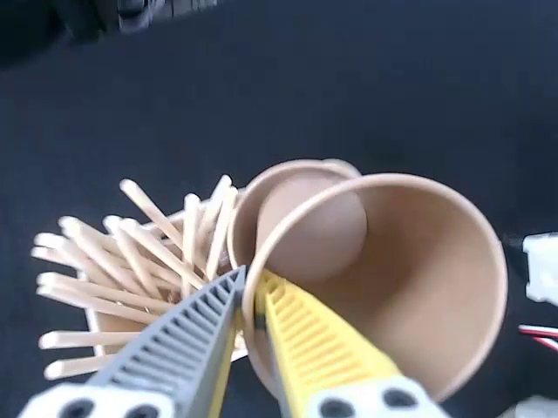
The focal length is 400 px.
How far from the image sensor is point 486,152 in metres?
0.398

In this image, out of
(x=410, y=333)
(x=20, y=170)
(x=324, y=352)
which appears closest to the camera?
(x=324, y=352)

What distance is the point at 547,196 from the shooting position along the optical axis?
38.4cm

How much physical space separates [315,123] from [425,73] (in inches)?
5.42

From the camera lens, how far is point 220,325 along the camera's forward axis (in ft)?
0.325

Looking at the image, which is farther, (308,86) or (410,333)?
(308,86)

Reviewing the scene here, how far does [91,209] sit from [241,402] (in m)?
0.218

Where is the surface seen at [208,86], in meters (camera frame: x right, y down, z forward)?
(-0.064, -0.125, 0.419)

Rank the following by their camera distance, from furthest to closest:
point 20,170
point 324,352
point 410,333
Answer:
point 20,170 > point 410,333 > point 324,352

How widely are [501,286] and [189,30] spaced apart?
0.419 metres

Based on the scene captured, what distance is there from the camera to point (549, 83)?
42.8cm

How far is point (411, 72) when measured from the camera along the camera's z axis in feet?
1.411

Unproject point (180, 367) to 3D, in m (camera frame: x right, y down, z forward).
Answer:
(-0.019, 0.035, 0.084)

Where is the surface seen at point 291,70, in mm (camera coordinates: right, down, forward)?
(24, -145, 428)

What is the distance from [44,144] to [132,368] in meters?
0.378

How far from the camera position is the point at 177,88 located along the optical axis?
16.43 inches

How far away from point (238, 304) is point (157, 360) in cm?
3.5

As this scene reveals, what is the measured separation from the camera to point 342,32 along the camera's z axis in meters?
0.447

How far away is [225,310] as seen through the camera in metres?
0.105

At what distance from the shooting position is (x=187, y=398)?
0.249ft

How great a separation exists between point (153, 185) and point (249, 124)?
11.4cm

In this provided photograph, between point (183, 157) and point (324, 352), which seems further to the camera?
point (183, 157)
